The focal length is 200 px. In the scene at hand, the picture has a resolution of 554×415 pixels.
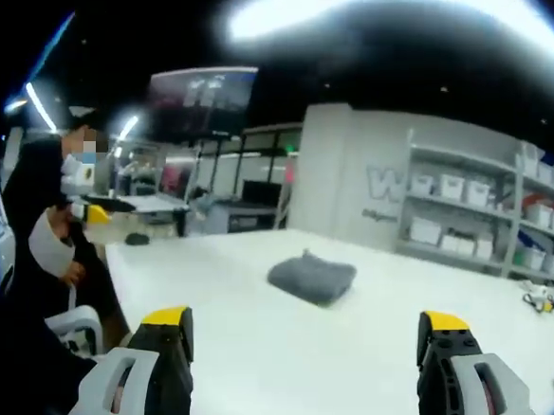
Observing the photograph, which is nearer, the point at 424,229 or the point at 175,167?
the point at 175,167

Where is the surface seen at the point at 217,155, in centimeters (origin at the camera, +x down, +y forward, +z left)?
(-139.1, 513.0, 160.6)

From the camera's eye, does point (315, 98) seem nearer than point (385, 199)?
No

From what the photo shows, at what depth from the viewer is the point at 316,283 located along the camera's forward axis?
0.430m

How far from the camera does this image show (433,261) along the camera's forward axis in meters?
1.991

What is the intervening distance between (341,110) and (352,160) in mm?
827

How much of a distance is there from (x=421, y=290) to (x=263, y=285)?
0.520m

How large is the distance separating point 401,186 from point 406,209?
33.9cm

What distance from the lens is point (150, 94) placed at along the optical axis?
29.65 inches

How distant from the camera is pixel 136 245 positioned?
56.9 centimetres

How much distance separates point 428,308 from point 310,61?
2821 millimetres

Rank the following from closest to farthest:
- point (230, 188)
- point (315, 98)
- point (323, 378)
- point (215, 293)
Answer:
point (323, 378), point (215, 293), point (315, 98), point (230, 188)

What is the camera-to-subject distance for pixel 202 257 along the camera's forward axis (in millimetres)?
613

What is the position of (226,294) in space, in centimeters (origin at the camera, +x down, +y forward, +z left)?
(19.0, 41.0, 11.7)

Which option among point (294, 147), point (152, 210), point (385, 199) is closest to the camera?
point (152, 210)

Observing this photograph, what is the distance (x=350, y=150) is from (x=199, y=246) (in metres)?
2.748

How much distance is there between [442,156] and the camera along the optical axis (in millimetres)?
1724

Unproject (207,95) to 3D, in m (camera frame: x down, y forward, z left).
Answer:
(-0.493, 0.747, 0.316)

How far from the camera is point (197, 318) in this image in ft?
0.980

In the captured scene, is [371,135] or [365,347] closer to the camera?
[365,347]

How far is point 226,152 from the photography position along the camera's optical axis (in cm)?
498.8

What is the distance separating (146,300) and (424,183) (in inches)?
98.86

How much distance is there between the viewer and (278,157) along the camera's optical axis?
4126mm
